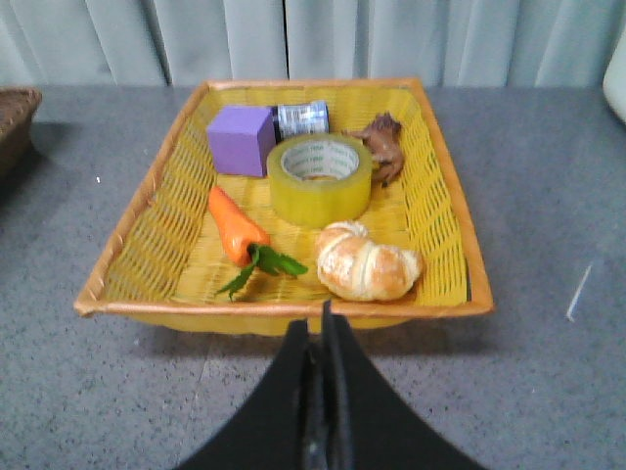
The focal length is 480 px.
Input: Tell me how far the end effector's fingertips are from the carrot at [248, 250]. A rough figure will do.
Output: About 31 centimeters
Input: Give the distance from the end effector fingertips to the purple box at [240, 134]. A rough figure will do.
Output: About 43 centimeters
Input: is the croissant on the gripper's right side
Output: Yep
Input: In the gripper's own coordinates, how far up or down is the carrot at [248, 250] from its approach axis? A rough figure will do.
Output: Down: 10 centimeters
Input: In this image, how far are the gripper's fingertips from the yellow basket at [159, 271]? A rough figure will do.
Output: About 33 centimeters
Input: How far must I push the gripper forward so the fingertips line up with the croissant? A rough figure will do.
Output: About 24 centimeters
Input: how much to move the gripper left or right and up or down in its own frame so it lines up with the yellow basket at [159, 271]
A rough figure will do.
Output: Left: 14 centimeters and down: 12 centimeters
